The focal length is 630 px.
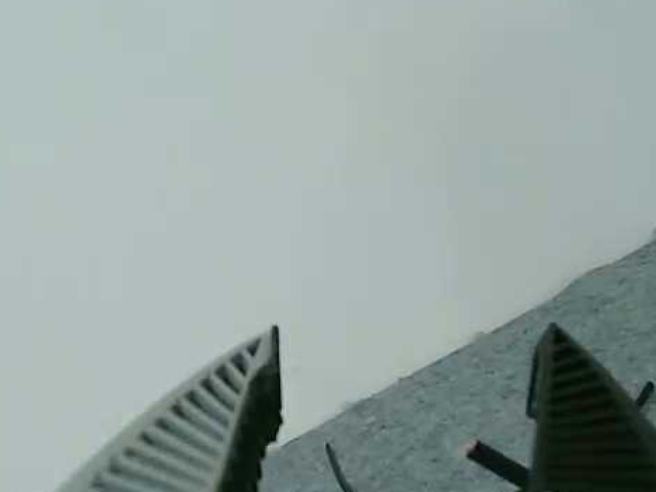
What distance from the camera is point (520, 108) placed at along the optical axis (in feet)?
1.61

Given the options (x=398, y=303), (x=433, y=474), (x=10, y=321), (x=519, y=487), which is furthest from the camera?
(x=398, y=303)

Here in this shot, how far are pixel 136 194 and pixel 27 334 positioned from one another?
0.12 metres

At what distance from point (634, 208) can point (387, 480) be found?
0.31 meters

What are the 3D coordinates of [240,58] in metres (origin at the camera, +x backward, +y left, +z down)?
(-0.439, 0.061, -0.130)

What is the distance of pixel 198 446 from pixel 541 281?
0.47 m

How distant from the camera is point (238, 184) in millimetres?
450

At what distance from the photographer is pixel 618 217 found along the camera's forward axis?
20.67 inches

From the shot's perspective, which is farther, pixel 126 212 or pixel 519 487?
pixel 126 212

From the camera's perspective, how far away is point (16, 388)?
43.4 centimetres

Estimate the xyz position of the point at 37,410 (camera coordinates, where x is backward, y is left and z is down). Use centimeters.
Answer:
(-43.9, 19.8, 11.1)

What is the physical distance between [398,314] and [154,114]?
0.23m

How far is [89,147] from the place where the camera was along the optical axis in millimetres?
423

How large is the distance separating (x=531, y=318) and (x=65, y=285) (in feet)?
1.13

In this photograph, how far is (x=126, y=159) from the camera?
430 mm

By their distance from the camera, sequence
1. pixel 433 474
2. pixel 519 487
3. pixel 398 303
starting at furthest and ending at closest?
1. pixel 398 303
2. pixel 433 474
3. pixel 519 487

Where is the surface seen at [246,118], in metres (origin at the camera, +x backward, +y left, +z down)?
(-0.445, 0.058, -0.090)

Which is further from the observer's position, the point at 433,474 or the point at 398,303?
the point at 398,303

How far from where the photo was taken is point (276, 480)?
1.446 feet

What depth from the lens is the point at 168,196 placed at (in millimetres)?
440

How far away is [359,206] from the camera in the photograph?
1.554 ft

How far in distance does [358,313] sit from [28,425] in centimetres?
24.1
